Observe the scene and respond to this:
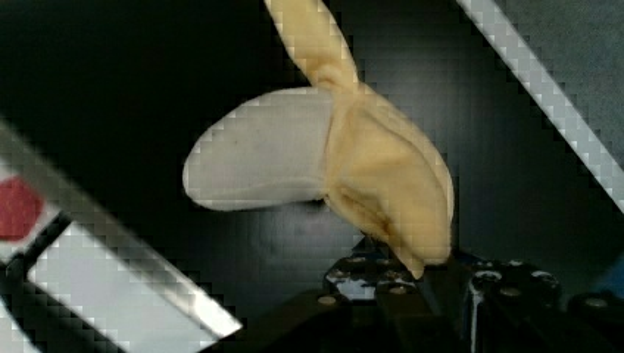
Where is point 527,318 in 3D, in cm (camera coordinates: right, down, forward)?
(5.0, 3.5, 10.8)

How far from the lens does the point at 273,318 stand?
3.89 inches

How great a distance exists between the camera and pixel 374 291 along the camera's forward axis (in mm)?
111

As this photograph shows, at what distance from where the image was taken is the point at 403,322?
3.46 inches

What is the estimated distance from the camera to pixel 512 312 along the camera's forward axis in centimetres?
11.6

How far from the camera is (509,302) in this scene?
11.7 cm

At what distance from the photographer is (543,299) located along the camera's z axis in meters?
0.111

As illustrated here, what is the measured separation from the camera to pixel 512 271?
0.128 meters

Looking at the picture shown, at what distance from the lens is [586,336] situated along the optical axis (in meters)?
0.085

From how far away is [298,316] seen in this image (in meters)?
0.099
